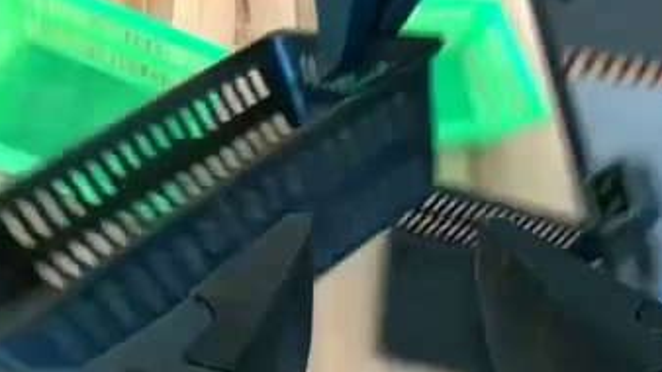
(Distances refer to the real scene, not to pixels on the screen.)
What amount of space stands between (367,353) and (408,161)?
0.766 ft

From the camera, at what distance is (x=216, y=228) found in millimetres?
161

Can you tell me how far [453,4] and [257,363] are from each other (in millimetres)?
462

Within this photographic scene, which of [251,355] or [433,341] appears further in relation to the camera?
[433,341]

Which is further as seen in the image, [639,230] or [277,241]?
[639,230]

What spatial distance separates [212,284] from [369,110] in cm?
10.5

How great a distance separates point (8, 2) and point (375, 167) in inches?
12.17

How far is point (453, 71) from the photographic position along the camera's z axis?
51.3cm

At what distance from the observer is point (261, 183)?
163 millimetres

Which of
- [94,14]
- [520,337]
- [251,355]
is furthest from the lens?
[94,14]

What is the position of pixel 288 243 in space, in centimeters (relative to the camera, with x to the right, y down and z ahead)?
(-0.6, 0.8, 9.3)

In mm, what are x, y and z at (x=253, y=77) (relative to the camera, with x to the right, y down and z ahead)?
(-30, -43, 246)

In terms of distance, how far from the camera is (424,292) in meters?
0.423

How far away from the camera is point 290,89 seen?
0.251 metres

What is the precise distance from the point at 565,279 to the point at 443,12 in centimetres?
43.9

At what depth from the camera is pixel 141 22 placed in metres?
0.384

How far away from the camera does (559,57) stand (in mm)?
562

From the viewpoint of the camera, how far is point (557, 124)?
0.526 metres

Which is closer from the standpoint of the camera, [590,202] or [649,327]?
[649,327]

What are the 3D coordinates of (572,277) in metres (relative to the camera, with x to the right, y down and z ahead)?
(0.031, 0.011, 0.081)

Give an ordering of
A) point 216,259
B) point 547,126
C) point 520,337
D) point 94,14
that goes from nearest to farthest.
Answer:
point 520,337 → point 216,259 → point 94,14 → point 547,126

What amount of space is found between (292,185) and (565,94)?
439 millimetres

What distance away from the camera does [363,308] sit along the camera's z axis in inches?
16.00
